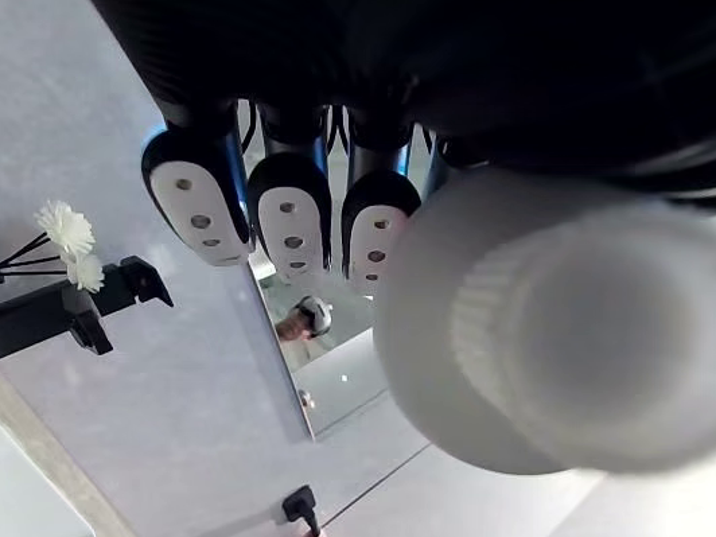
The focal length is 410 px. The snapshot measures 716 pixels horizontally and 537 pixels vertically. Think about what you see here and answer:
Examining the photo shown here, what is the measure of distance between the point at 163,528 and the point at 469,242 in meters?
0.706

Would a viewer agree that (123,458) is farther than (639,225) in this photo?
Yes

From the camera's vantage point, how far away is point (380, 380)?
2.410 ft

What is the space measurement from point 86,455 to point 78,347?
0.457 feet

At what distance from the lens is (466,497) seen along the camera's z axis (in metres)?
1.058

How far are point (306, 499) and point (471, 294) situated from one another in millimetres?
790

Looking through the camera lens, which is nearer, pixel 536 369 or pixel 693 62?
pixel 693 62

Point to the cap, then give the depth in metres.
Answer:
(579,342), 0.059 metres

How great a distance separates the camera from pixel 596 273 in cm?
5.8

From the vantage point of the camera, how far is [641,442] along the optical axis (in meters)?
0.059

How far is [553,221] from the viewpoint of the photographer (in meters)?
0.062

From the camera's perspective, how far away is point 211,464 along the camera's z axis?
60.5 cm

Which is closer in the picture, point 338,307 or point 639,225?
point 639,225

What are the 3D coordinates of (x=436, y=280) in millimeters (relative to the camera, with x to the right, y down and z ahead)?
(15, 2, 76)

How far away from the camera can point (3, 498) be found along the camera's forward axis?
34.8cm

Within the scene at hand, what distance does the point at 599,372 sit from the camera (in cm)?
5.9

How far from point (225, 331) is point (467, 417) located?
0.531 m

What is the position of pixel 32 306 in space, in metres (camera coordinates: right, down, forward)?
(-0.268, 0.032, 0.354)
